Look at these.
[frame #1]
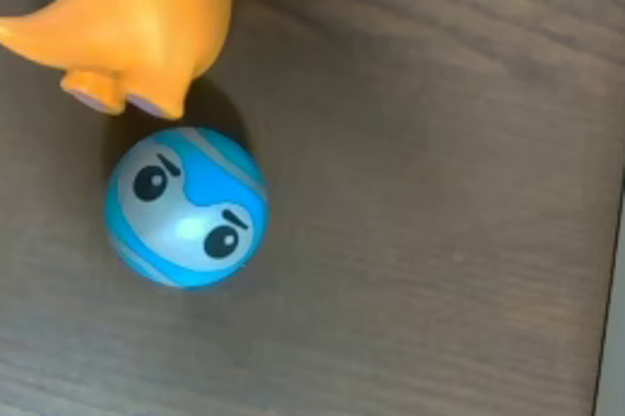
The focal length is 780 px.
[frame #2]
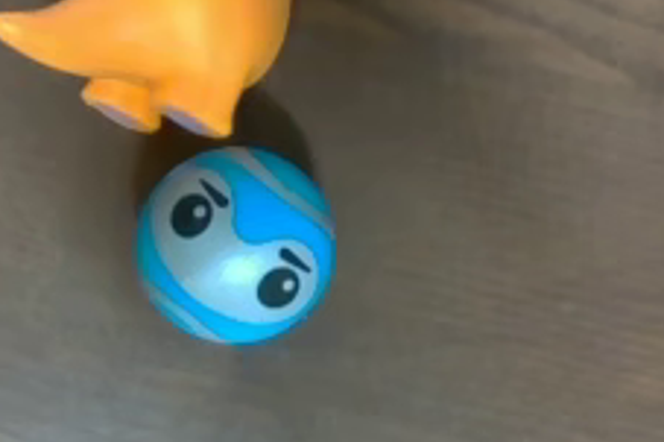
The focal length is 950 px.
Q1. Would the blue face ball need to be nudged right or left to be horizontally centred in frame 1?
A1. Right

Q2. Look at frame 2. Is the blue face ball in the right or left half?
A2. Left

